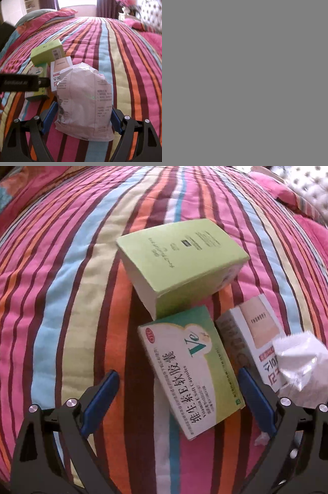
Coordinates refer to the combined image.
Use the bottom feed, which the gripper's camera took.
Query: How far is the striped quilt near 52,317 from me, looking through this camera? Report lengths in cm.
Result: 11.9 centimeters
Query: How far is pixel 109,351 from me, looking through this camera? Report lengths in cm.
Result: 11.6 centimeters
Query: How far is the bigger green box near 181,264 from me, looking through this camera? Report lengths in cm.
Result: 8.8 centimeters
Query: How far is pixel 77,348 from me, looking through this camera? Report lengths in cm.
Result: 11.4 centimeters
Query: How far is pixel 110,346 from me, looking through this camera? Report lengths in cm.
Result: 11.8 centimeters
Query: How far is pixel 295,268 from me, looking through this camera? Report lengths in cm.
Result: 18.7 centimeters
